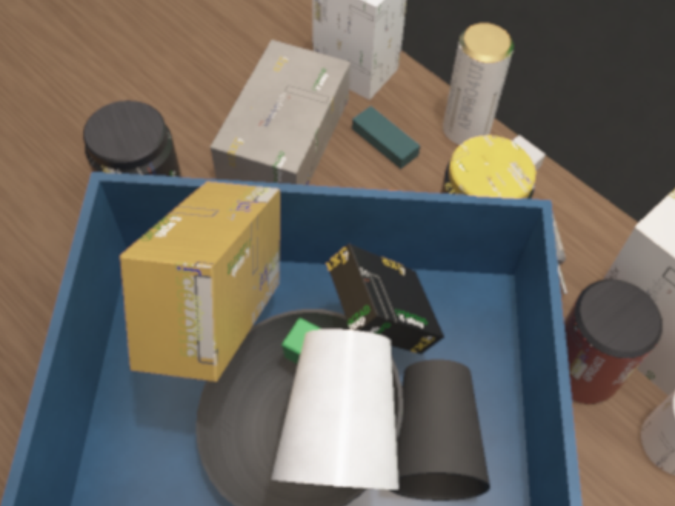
Measured from the camera, the closer of the cup at (440, 434) and the block at (386, 137) is the cup.
In this image, the depth of the box at (282, 117) is roughly 80.7 cm.
Measured from the camera, the spot at pixel (279, 51) is 85.7 cm away.
Measured from the camera, the farther of the spot at pixel (191, 320) and the spot at pixel (97, 454) is the spot at pixel (97, 454).
Taking depth into account, the spot at pixel (435, 372) and the cup at (440, 434) are 5.6 cm apart.
